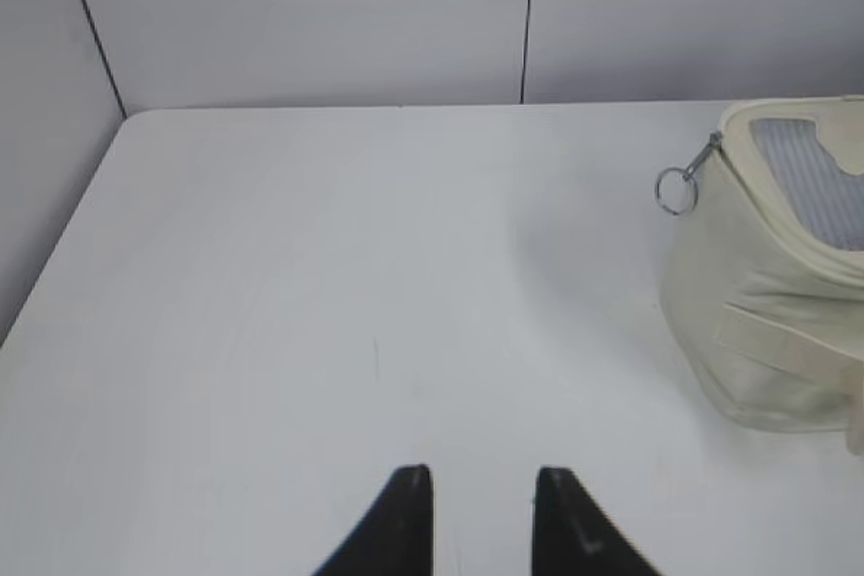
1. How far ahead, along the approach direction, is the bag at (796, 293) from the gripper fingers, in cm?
25.0 cm.
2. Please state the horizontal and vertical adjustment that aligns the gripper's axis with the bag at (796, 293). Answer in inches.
Right by 6.5 in, then down by 1.6 in.
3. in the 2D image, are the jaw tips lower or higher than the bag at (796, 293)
Lower.
